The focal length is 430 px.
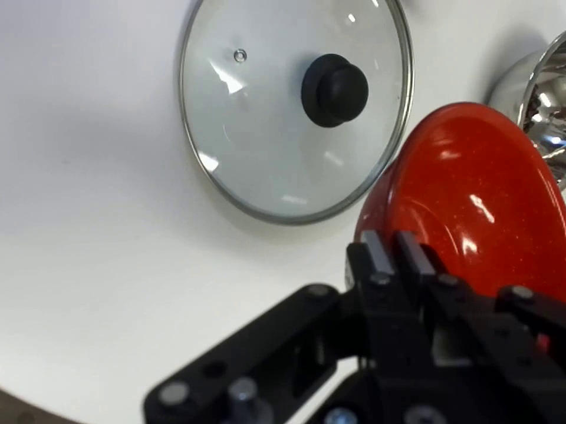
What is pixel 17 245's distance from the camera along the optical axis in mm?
300

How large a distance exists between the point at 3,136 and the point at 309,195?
0.245 meters

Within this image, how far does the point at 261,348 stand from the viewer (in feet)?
0.327

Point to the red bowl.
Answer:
(477,200)

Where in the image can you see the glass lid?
[283, 129]

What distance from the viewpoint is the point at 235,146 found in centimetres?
36.2

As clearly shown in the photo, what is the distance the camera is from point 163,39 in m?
0.313

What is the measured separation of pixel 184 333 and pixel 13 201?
0.172 meters

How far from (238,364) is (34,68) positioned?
26.4cm

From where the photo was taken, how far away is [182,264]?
0.366m

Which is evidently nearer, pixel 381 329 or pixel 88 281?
pixel 381 329

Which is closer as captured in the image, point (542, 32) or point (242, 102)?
point (242, 102)

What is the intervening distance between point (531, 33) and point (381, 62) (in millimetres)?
268

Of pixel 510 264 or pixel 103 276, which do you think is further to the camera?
pixel 103 276

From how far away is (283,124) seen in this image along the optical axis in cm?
38.2

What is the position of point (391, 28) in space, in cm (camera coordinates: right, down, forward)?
(10.6, -17.9, 41.7)

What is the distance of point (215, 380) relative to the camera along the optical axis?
0.298 feet

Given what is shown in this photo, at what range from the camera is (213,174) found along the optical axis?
0.359 metres

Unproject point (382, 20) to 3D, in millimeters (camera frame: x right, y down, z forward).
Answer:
(96, -184, 409)
